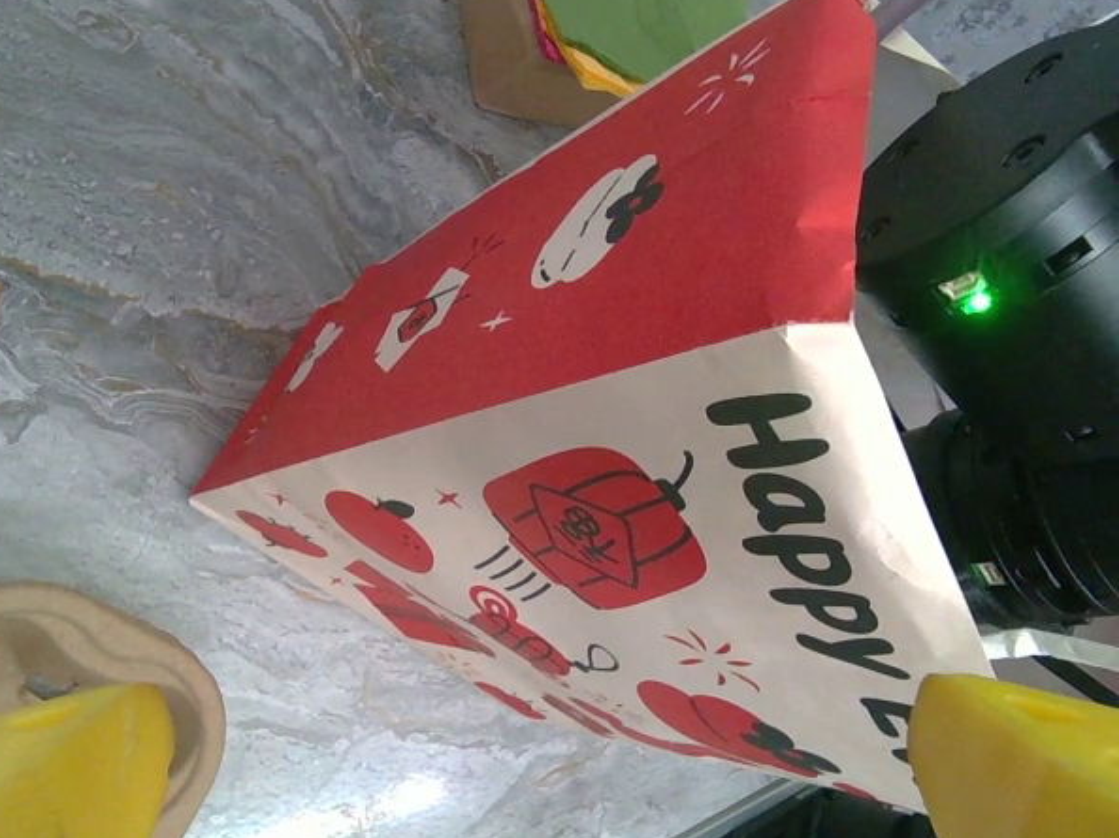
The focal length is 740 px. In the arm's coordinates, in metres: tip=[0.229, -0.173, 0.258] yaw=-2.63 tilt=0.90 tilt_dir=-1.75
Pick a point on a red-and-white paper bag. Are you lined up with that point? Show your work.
Red-and-white paper bag: pixel (581, 445)
Spot straight below the gripper: (162, 640)
Offset right in the picture: about 0.027 m
Offset up in the picture: about 0.042 m
Picture right, in the arm's axes = (cos(yaw), sin(yaw)) = (cos(-2.63), sin(-2.63)) = (-0.872, -0.490)
Picture up, in the arm's axes = (-sin(yaw), cos(yaw)) = (0.490, -0.872)
Move = offset right * picture right + offset up * picture up = 0.027 * (-0.872, -0.490) + 0.042 * (0.490, -0.872) = (-0.003, -0.050) m
Goal = tip + move = (0.229, -0.173) + (-0.003, -0.050) = (0.226, -0.223) m
Length of the move = sqrt((-0.003)^2 + (-0.050)^2) = 0.050 m
Lined up (within 0.02 m)? 0.050 >= 0.02, so no
